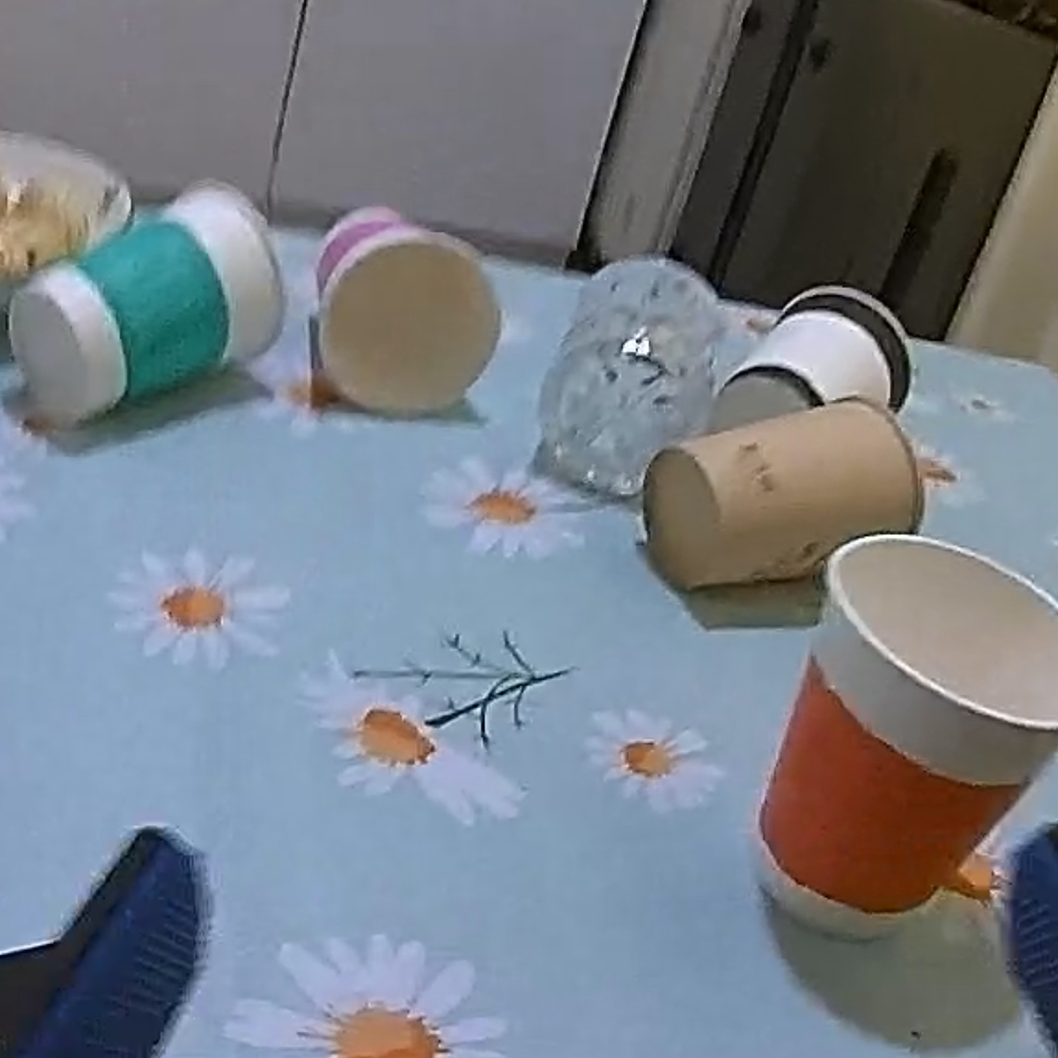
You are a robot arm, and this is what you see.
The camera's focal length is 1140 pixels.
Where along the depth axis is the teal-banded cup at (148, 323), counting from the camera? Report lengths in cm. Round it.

38 cm

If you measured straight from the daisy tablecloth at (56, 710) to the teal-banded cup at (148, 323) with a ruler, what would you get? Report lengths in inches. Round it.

6 in

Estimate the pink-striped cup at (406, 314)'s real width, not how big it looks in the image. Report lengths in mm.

77 mm

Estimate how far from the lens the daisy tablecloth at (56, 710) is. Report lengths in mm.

281 mm

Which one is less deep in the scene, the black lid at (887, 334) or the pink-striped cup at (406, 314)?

the pink-striped cup

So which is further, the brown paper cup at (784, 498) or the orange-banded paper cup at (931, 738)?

the brown paper cup

